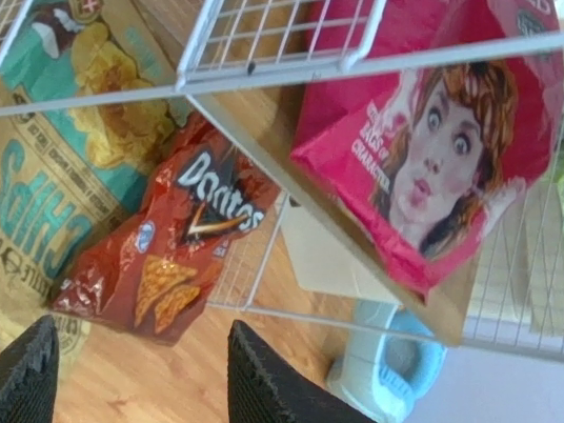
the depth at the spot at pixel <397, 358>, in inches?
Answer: About 33.4 in
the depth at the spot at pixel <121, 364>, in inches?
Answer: About 22.4 in
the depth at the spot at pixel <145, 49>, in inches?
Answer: About 19.9 in
